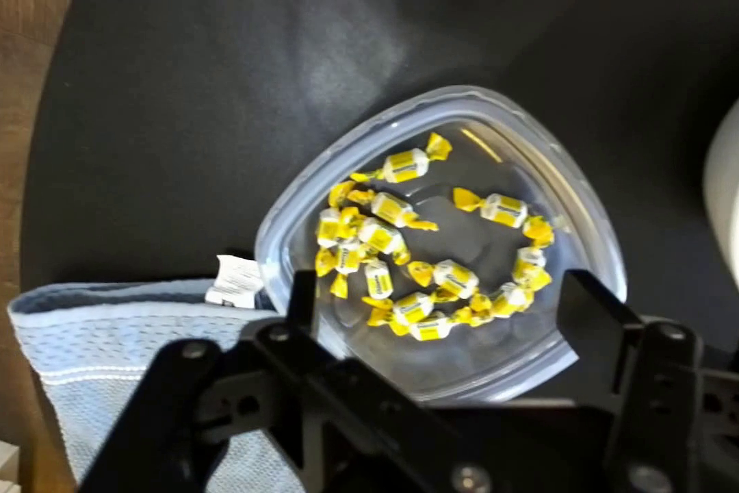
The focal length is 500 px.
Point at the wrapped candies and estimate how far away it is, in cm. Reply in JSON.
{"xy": [454, 277], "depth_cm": 30.8}
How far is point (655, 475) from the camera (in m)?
0.069
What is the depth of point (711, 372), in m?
0.112
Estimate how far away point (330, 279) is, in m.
0.327
